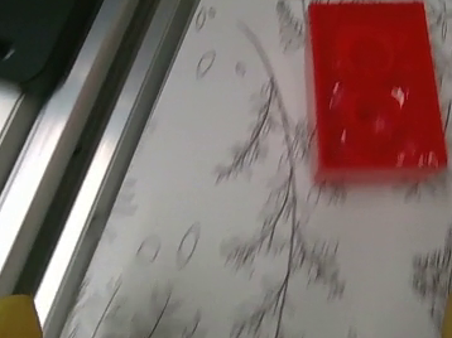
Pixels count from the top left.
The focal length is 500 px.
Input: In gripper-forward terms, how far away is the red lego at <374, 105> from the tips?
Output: About 53mm along the axis.
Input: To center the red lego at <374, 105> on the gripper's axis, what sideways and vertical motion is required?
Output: Shift 36mm right and 22mm up.
